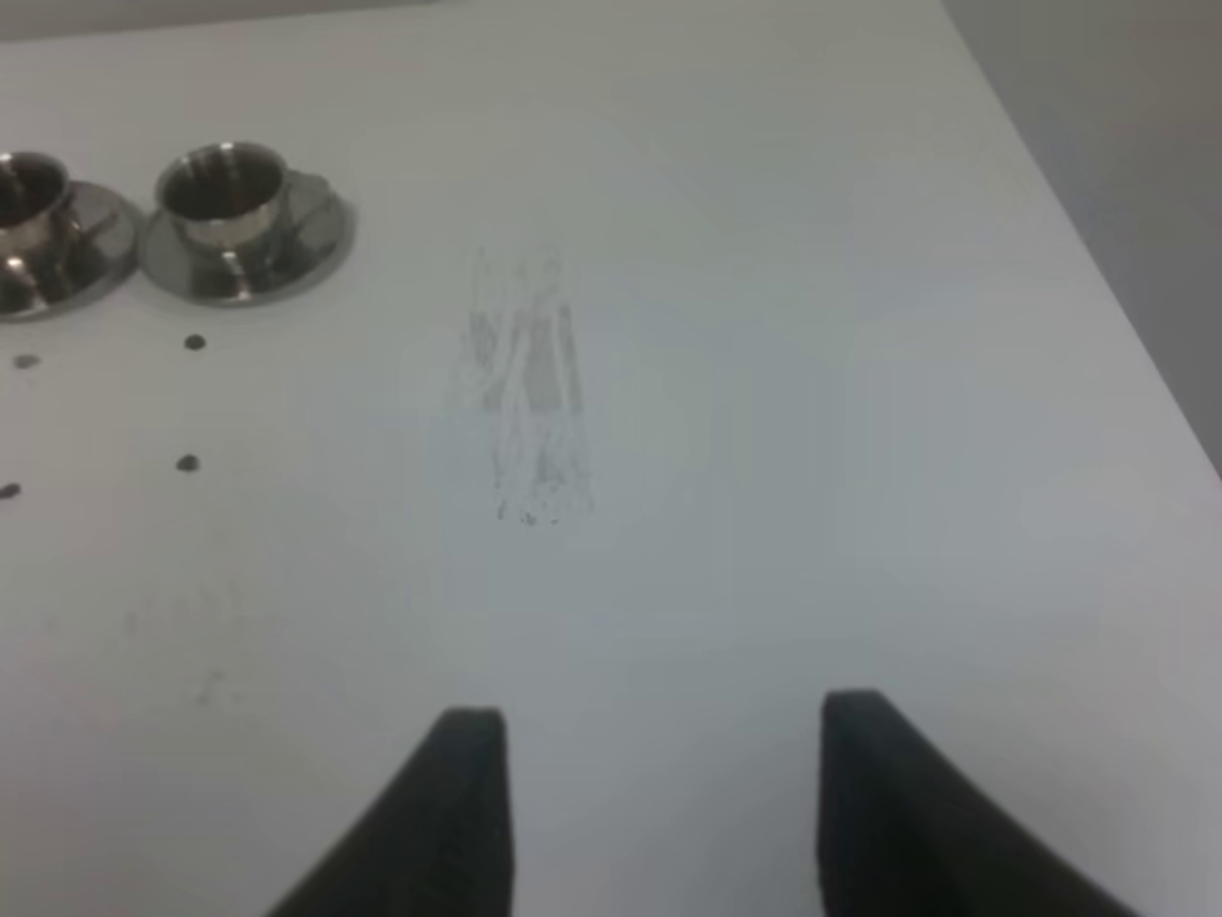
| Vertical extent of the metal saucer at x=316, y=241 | 2.3 cm. |
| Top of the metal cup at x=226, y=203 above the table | 3.9 cm. |
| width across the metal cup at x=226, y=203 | 5.3 cm. |
